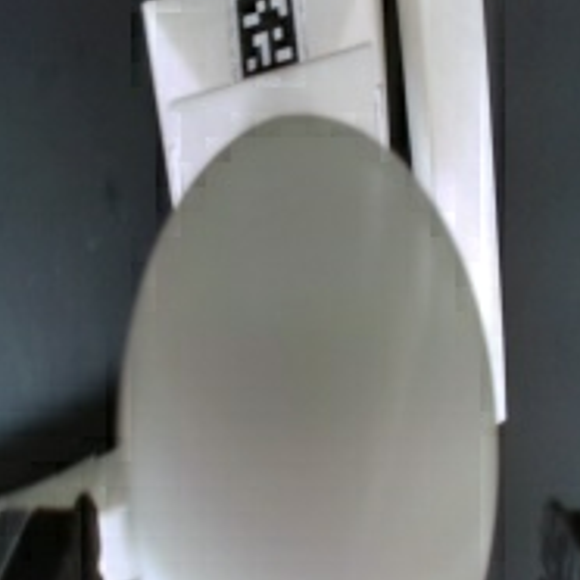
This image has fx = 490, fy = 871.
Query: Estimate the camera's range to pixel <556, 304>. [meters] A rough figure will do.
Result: The camera is 0.22 meters from pixel <556, 304>.
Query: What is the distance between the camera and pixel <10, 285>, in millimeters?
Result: The depth is 203 millimeters.
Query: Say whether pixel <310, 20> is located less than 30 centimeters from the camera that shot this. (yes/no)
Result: Yes.
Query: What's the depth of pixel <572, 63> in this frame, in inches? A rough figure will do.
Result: Around 8 inches.
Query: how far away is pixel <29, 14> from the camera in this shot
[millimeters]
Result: Depth: 183 millimeters.
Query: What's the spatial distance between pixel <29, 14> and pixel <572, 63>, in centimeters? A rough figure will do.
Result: Looks like 21 centimeters.
